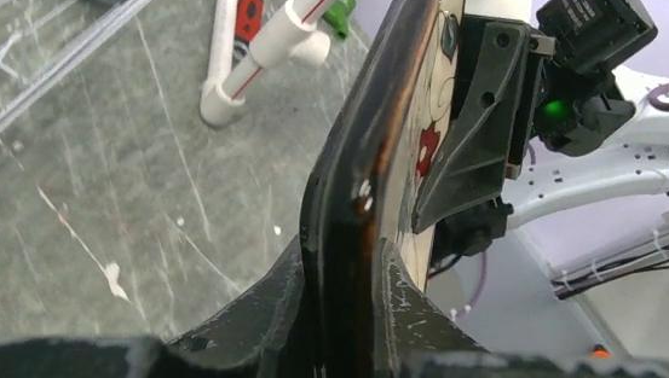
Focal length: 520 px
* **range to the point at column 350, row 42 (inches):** 32.9
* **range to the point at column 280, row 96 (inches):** 26.2
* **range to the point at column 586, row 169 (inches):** 21.7
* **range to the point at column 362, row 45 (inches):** 33.7
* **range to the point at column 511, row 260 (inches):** 32.5
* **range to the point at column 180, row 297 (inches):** 18.1
